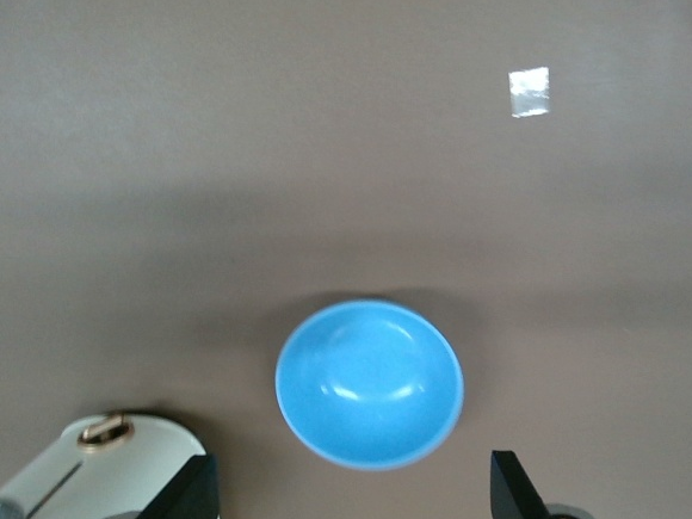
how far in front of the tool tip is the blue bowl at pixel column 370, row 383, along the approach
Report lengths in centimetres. 22.2 centimetres
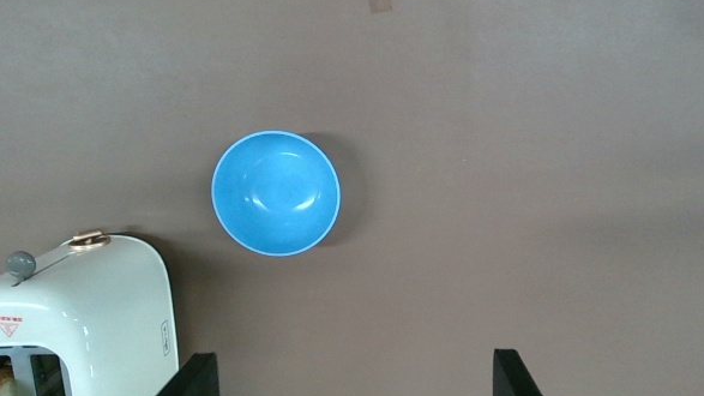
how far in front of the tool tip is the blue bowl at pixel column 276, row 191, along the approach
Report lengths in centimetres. 37.9 centimetres
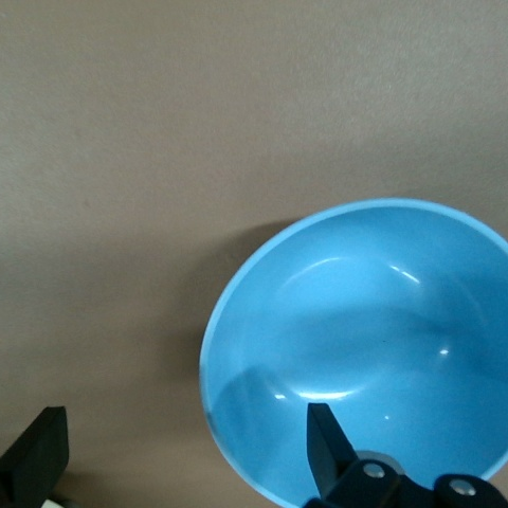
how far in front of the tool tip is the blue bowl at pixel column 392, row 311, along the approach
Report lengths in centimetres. 4.0 centimetres
